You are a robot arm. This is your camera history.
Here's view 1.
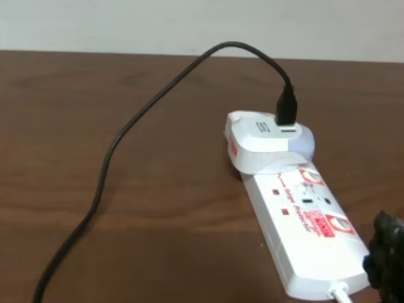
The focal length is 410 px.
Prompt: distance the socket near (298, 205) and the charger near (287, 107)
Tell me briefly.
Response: That's roughly 85 mm.

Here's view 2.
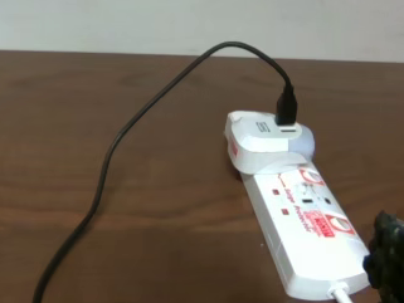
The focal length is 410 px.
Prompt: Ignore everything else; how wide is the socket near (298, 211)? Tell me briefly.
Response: The socket near (298, 211): about 63 mm.

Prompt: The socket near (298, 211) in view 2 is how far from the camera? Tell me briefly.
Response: Somewhere near 307 mm.

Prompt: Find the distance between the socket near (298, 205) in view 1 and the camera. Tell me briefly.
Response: The camera is 313 mm from the socket near (298, 205) in view 1.

